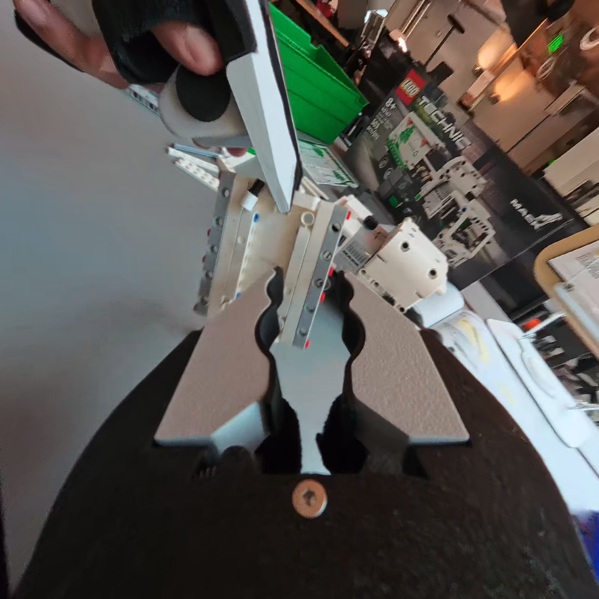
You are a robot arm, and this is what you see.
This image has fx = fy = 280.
Input: Depth to point (596, 379), please. Report lengths in centimeters. A rough figure will do. Answer in a sentence.
Output: I'd say 282 centimetres.
Input: Depth to point (292, 186), please. Report lengths in centimeters. A rough figure will do. Answer in a sentence.
Output: I'd say 15 centimetres.
Input: Depth to point (414, 407), please. Report lengths in centimeters. A rough figure will do. Answer in a sentence.
Output: I'd say 7 centimetres.
